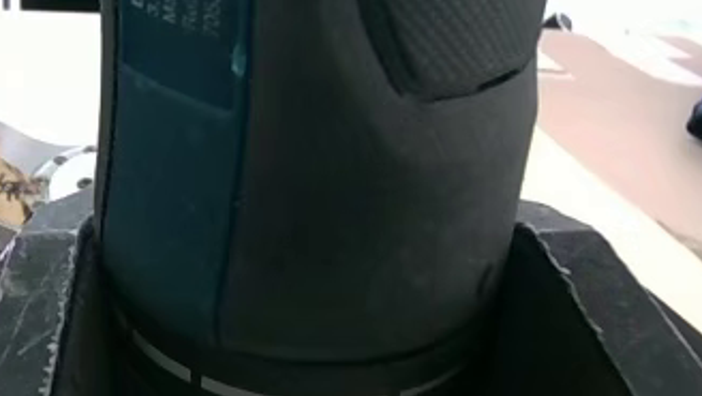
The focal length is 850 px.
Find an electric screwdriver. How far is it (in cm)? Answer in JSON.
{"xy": [326, 3], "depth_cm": 5.7}
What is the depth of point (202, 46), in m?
0.061
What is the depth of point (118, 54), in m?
0.066
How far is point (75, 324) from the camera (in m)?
0.067
